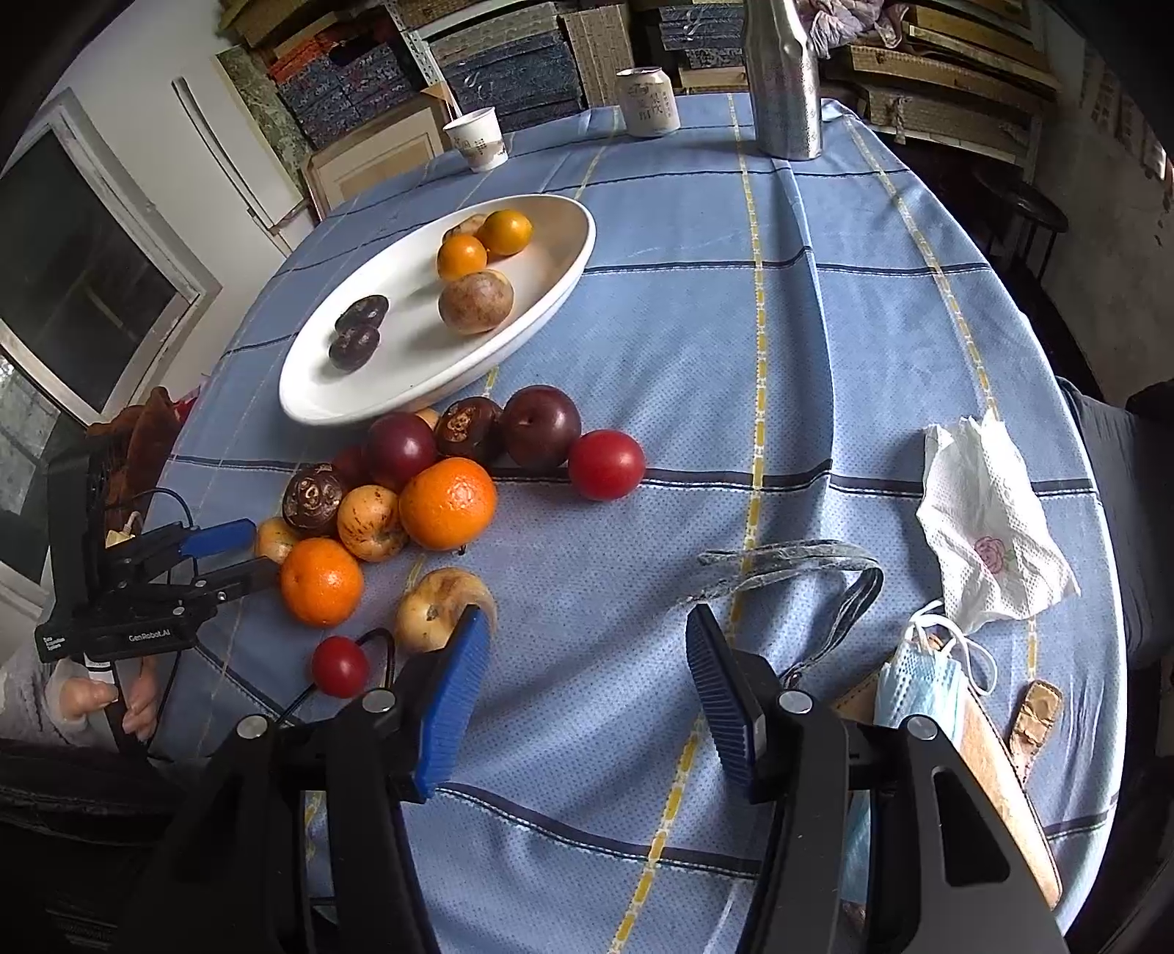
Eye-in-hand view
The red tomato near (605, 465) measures 3.3cm across.
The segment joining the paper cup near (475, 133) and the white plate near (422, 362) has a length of 40.6cm.
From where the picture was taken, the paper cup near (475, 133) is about 41.9cm away.
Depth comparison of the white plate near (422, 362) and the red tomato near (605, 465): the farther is the white plate.
